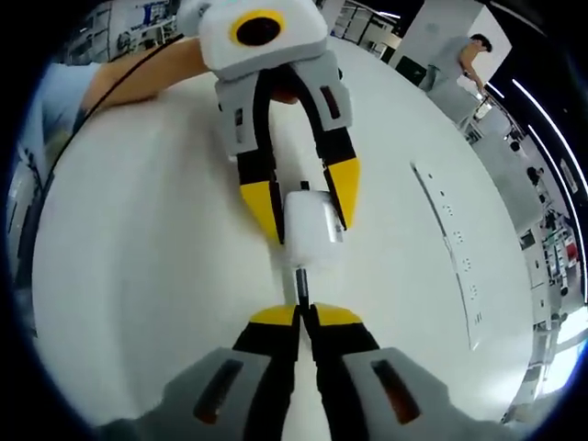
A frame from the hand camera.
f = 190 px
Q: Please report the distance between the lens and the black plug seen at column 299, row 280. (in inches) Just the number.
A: 4.8
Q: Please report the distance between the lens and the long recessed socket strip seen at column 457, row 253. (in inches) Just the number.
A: 7.8
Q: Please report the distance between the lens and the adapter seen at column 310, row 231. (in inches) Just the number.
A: 4.7
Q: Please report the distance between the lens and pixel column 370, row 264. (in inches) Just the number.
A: 6.2
